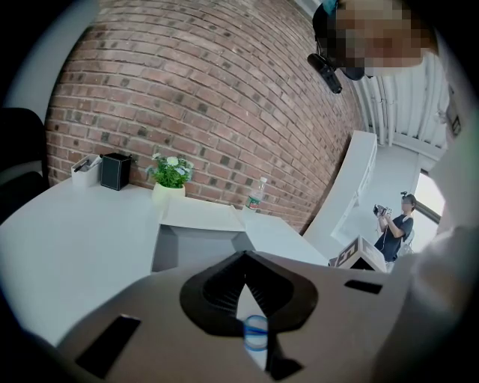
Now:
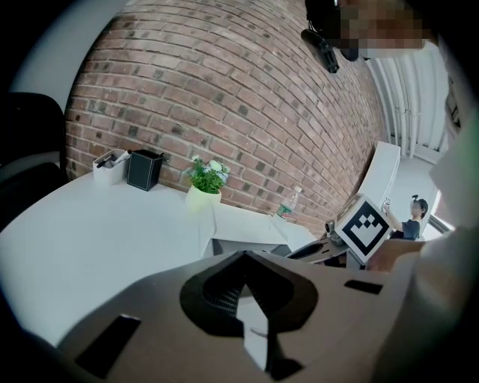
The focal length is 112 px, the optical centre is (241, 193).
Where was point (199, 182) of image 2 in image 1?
[161, 178]
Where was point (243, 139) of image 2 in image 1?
[204, 135]
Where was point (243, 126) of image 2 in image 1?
[203, 123]
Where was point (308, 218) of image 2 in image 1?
[285, 209]
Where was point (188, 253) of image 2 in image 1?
[146, 241]
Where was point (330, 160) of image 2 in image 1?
[300, 150]
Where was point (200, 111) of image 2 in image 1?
[162, 113]
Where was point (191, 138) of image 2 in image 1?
[155, 139]
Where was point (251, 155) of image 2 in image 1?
[214, 150]
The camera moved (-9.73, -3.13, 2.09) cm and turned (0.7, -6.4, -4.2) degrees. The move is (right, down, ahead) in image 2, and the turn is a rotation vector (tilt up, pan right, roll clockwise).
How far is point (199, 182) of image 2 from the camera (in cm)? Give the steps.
Same point in image 1: (161, 178)
Lens distortion: too large to triangulate
Depth by eye: about 35.7 cm
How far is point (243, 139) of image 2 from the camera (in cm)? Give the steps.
Same point in image 1: (204, 135)
Lens distortion: too large to triangulate
Depth by eye: about 44.2 cm
